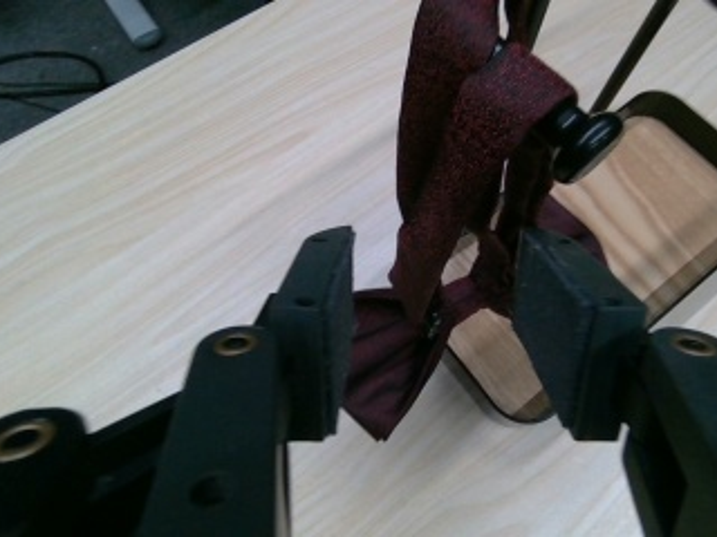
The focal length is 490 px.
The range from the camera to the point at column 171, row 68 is 14 inches.
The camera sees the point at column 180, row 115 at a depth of 13 inches.
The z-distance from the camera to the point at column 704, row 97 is 12 inches.
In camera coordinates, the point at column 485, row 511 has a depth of 9 inches.
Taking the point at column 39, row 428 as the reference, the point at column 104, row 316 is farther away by 8 inches.
